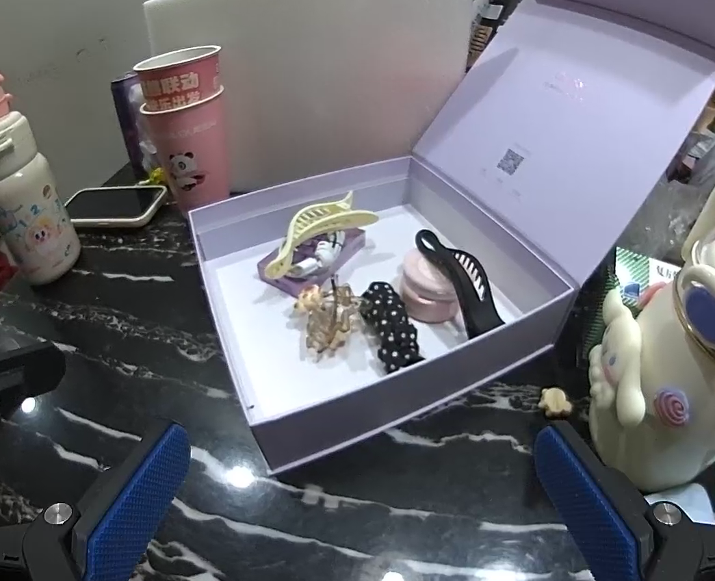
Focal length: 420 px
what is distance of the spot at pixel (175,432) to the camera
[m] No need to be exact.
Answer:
Roughly 0.10 metres.
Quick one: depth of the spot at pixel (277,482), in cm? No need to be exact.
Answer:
About 23 centimetres.
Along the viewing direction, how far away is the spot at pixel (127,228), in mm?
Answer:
It's 420 millimetres away.
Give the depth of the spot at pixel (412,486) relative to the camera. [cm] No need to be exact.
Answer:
22 centimetres from the camera.
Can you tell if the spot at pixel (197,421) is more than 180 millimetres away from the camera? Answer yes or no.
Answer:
Yes.
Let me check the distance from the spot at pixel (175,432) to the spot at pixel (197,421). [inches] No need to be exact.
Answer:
7 inches
